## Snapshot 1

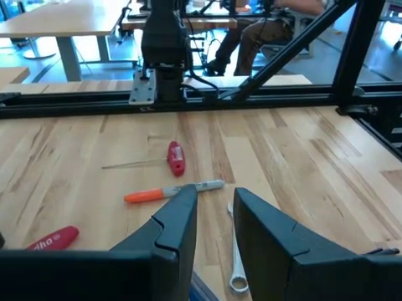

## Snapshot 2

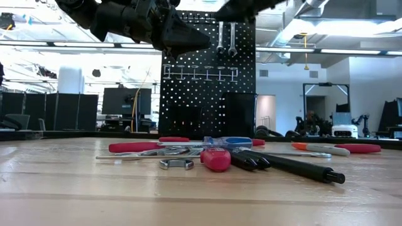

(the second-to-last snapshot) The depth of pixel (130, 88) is 0.660m.
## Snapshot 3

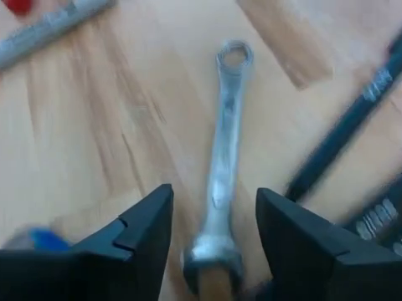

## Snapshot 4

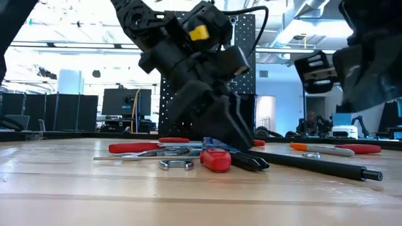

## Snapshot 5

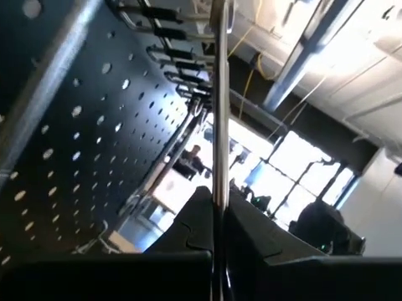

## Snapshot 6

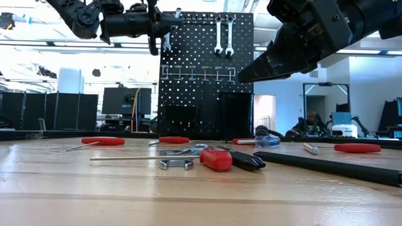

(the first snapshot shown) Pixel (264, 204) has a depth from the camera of 0.088m.
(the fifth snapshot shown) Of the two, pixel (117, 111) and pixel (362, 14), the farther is pixel (362, 14).
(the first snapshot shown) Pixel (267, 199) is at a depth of 0.376m.
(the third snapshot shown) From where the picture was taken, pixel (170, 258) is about 0.112m away.
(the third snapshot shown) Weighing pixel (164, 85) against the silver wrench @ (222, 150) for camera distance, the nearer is the silver wrench @ (222, 150).
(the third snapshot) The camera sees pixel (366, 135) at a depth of 0.129m.
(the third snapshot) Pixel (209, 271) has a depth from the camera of 0.104m.
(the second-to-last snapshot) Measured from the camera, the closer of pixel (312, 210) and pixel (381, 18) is pixel (312, 210).
